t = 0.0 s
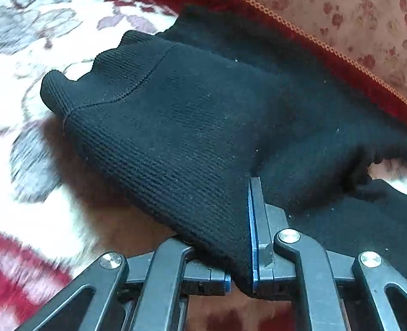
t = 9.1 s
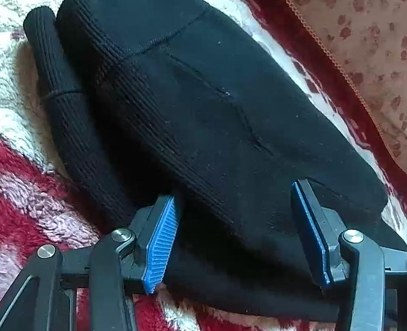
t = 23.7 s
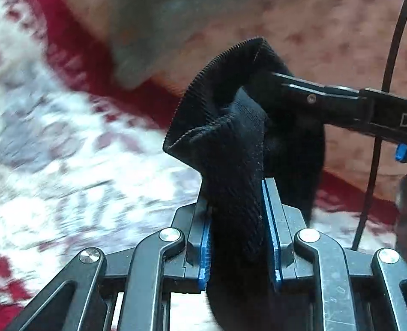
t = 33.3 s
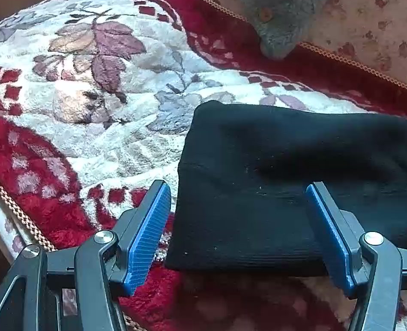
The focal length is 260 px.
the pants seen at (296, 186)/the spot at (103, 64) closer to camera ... The pants seen at (296, 186).
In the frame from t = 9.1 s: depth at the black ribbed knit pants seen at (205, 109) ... 0.127 m.
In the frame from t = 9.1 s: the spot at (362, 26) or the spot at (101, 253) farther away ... The spot at (362, 26).
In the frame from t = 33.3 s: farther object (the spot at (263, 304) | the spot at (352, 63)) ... The spot at (352, 63).
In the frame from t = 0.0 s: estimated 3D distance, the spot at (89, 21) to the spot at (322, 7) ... 0.337 m.
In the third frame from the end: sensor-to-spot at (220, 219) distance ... 0.114 m.
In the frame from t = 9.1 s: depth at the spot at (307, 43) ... 0.371 m.
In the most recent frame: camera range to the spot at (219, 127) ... 0.208 m.
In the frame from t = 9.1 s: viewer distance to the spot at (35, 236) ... 0.095 m.
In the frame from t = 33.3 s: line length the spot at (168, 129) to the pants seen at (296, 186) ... 0.179 m.
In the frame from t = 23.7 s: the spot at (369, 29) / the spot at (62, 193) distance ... 0.636 m.
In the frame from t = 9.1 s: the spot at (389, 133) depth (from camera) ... 0.470 m.
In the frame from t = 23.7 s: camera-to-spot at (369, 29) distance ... 0.438 m.
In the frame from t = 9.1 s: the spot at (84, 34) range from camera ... 0.100 m.
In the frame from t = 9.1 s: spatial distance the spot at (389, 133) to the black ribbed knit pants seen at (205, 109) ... 0.530 m.
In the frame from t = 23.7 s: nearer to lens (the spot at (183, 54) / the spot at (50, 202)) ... The spot at (50, 202).
